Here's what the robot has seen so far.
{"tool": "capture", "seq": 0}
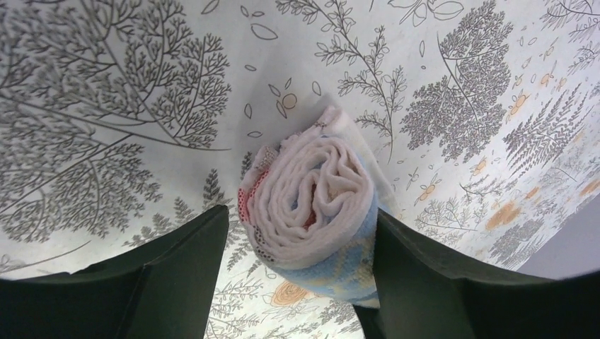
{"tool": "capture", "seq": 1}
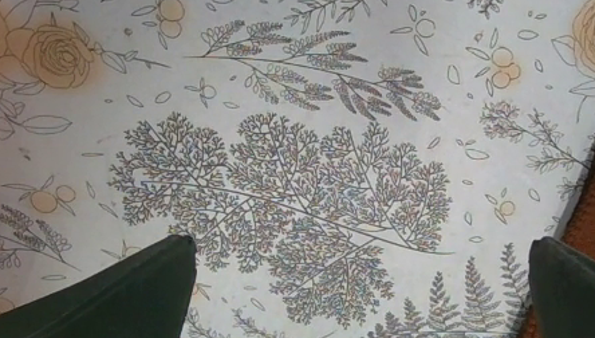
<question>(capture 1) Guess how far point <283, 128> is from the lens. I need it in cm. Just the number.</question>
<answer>26.0</answer>
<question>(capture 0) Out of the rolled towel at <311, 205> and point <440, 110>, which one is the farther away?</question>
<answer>point <440, 110></answer>
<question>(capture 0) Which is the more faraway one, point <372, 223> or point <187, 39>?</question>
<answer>point <372, 223></answer>
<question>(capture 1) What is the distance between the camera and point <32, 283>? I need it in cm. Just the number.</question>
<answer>29.1</answer>
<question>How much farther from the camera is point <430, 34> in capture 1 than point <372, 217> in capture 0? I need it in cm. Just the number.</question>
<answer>12.1</answer>
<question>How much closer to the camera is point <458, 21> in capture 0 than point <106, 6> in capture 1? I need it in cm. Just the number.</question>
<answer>9.2</answer>
